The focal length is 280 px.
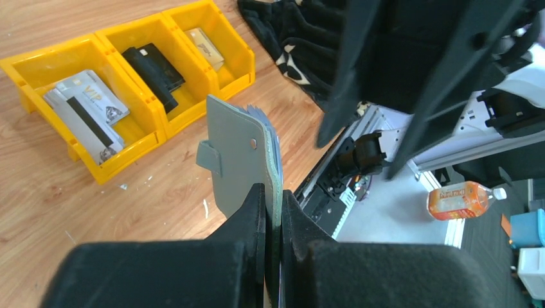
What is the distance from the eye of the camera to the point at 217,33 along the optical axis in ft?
1.878

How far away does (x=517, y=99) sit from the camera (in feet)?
1.371

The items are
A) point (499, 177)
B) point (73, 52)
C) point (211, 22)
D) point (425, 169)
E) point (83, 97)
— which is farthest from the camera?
point (499, 177)

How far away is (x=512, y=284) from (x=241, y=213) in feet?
13.623

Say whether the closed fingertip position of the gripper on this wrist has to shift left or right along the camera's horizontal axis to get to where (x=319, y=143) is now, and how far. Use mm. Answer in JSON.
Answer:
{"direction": "right", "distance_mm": 25}

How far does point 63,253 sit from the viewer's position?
364mm

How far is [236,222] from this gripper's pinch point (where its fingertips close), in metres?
0.059

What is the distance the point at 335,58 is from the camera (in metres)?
0.638

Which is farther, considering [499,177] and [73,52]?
[499,177]

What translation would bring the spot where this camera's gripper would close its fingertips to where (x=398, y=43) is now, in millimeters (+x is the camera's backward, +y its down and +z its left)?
(-27, -91, -79)

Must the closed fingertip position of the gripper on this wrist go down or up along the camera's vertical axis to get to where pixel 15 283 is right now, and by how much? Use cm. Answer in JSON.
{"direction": "down", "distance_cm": 13.5}

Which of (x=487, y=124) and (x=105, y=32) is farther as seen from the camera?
(x=487, y=124)

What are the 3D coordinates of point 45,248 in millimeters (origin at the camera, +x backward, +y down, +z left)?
(-356, 119, 301)

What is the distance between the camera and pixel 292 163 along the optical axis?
0.636 meters

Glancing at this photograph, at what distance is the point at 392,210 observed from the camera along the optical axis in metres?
0.791

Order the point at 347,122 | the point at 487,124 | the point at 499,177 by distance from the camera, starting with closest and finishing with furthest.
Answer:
the point at 347,122 → the point at 487,124 → the point at 499,177

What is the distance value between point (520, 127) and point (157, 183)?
22.67 inches

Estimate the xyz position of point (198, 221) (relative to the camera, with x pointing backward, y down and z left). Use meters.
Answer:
(-0.477, 0.111, 0.135)

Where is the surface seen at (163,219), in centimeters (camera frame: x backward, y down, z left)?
(-44.6, 10.1, 18.4)

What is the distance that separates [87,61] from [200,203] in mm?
285

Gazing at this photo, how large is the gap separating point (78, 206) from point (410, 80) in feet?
1.446

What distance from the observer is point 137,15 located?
20.84 inches

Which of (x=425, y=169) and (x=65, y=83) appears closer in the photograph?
(x=65, y=83)

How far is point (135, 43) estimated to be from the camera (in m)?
0.473

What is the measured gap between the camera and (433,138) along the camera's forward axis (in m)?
0.171

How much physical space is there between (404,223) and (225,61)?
0.661 metres
